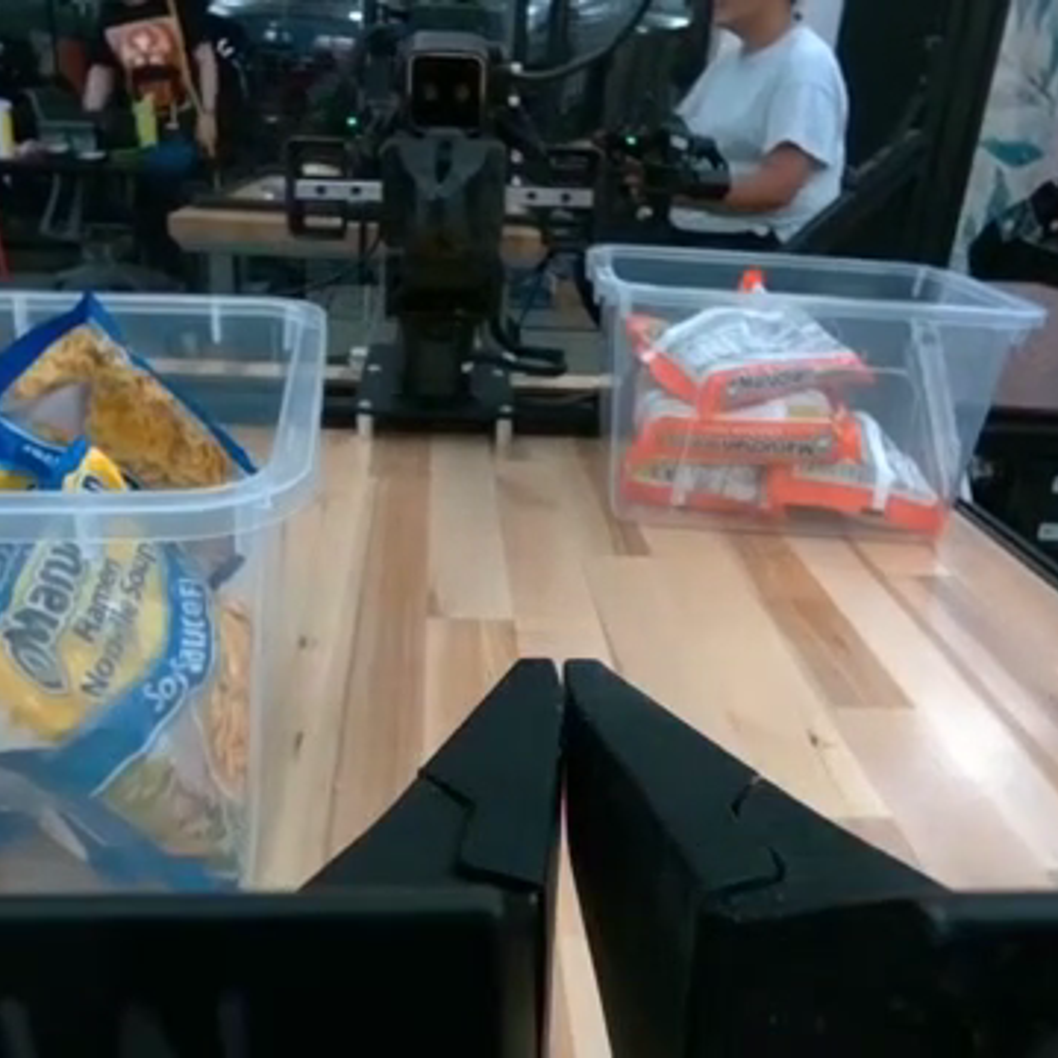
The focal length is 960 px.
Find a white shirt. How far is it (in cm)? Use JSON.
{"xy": [765, 101], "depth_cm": 216.8}
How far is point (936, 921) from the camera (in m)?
0.036
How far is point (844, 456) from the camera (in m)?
0.608
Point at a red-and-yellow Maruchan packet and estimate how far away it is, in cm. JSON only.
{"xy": [797, 427], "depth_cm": 59.7}
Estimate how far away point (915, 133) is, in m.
0.723
